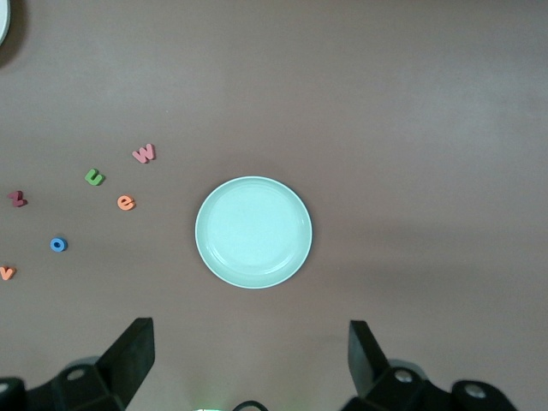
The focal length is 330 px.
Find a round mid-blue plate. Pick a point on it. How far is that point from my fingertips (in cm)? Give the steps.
Where the fingertips would meet: at (254, 327), depth: about 16.4 cm
Round mid-blue plate: at (253, 224), depth: about 57.8 cm
Ahead = object depth - fingertip depth = 57.8 - 16.4 = 41.4 cm
Right of the fingertips: about -2.8 cm
Down from the fingertips: about -2.9 cm
Distance = sqrt(ahead^2 + right^2 + down^2) = sqrt(41.4^2 + (-2.8)^2 + (-2.9)^2) = 41.6 cm
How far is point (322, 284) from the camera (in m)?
0.604
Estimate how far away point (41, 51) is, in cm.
52.9
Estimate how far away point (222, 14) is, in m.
0.515
